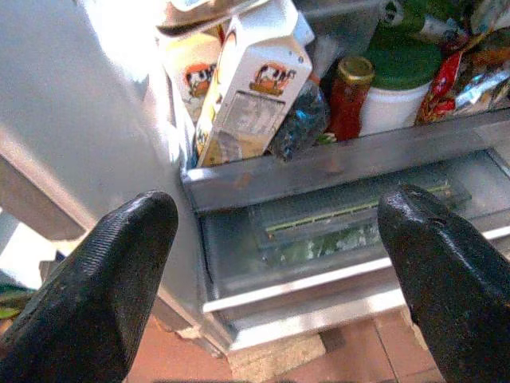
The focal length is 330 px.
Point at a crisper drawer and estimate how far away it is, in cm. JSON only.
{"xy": [288, 258], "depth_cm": 43.6}
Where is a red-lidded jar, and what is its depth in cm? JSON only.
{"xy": [355, 72], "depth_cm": 32.9}
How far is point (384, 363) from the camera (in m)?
0.677
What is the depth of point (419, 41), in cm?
35.9
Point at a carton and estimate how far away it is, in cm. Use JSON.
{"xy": [263, 69], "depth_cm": 28.6}
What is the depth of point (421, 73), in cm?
34.9
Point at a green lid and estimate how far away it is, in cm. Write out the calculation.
Location: (406, 63)
Edge pixels: (365, 53), (433, 75)
Size in the image = sqrt((433 - 365)^2 + (75 - 53)^2) = 71 px
Real size ≈ 7.8 cm
Depth = focal length * real size / size in the image = 330 * 7.8 / 71 = 36.3 cm
